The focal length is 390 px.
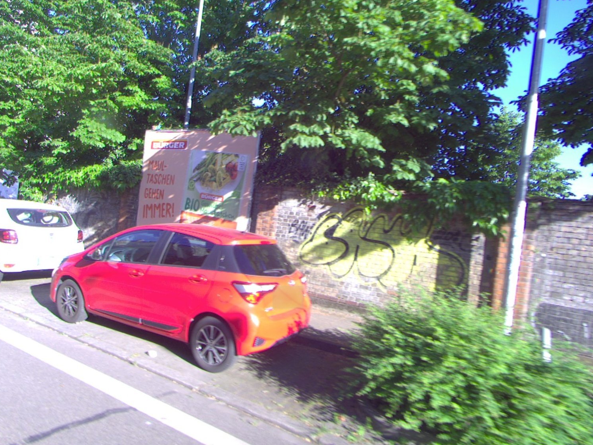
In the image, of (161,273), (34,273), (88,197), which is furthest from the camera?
(88,197)

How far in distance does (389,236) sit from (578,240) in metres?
2.69

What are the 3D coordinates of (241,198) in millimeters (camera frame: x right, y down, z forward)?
(-1227, -501, 8636)

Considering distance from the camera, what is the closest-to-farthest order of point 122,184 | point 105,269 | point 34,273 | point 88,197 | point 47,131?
point 105,269 → point 34,273 → point 122,184 → point 88,197 → point 47,131

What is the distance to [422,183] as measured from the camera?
7.04 m

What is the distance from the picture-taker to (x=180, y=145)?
9672 mm

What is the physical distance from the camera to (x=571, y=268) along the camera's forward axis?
5.88m

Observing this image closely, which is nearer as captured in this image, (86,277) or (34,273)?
(86,277)

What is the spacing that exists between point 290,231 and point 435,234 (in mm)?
2778

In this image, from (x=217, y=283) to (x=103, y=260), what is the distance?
1.87 meters

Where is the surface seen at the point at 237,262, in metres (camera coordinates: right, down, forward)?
(-0.66, 0.43, 4.34)

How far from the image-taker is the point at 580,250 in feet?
19.0

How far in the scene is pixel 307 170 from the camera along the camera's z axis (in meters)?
8.02

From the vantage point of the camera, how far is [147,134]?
33.4 feet

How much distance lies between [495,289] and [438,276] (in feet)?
2.75

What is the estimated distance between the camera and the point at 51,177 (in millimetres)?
11756

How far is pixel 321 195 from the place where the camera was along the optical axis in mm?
7652

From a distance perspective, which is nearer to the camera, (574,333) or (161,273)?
(161,273)

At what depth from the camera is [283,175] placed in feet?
26.7

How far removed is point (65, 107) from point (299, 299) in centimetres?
959

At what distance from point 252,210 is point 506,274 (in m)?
4.89

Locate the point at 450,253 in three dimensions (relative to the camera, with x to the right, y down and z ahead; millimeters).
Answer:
(2537, 503, 6600)

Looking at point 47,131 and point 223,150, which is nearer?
point 223,150
